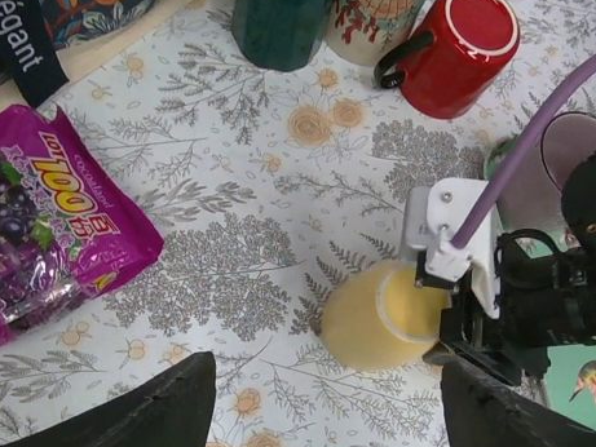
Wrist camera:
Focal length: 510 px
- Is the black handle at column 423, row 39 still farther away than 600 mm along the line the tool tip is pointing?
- No
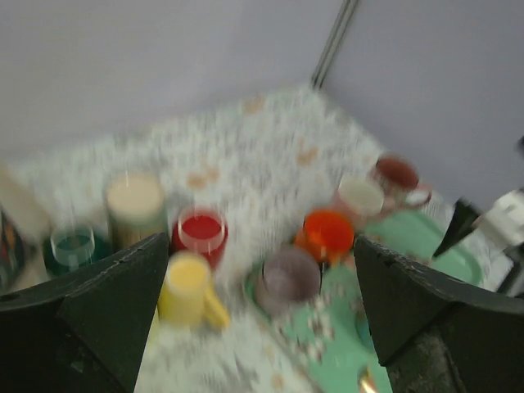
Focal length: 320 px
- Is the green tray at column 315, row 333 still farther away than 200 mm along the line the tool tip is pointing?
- No
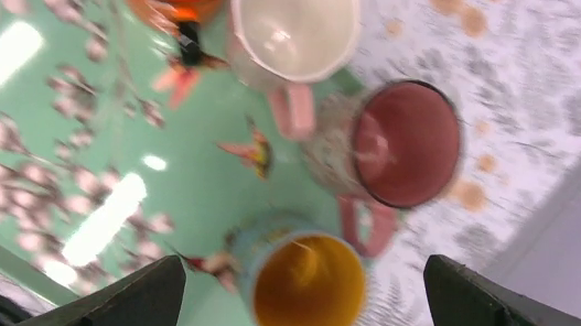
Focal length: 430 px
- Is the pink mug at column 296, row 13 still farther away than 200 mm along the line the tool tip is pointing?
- Yes
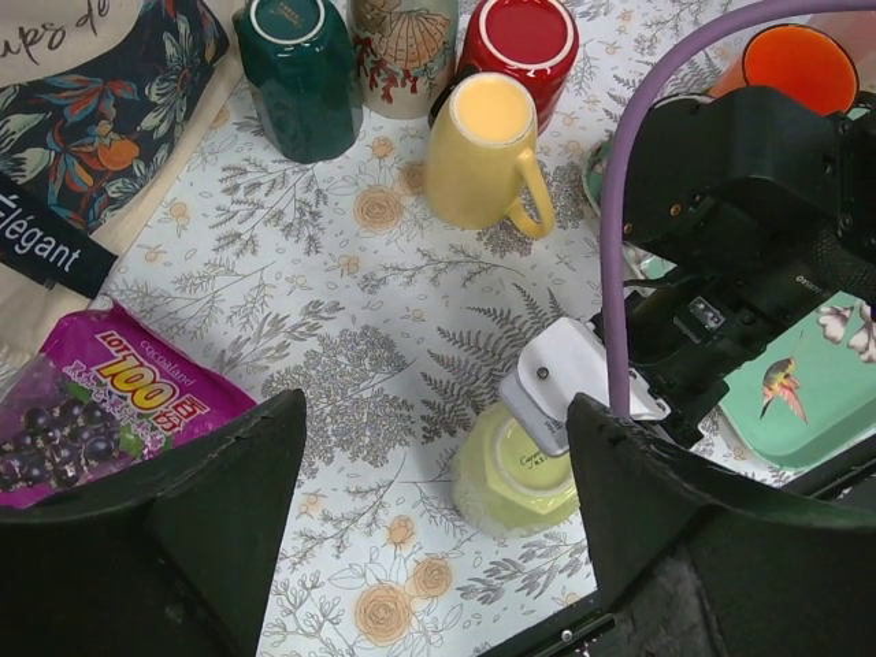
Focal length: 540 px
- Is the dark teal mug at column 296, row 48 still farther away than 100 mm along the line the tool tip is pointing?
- Yes
